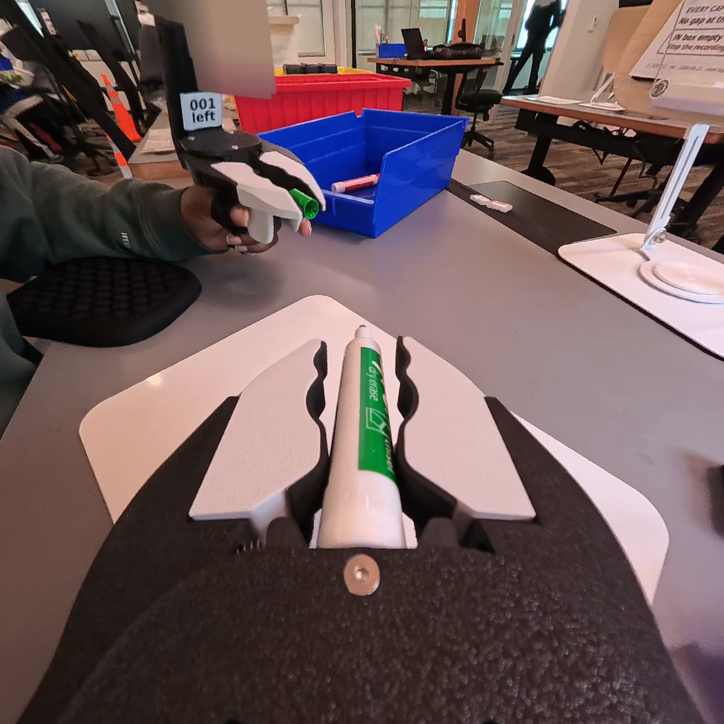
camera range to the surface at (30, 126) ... 303.1 cm
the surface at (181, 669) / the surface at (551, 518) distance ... 6.6 cm
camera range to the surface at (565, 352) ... 26.7 cm
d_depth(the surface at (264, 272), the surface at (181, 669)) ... 32.5 cm
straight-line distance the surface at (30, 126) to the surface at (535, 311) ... 498.1 cm
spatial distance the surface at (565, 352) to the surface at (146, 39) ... 306.5 cm
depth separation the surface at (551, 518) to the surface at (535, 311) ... 24.7 cm
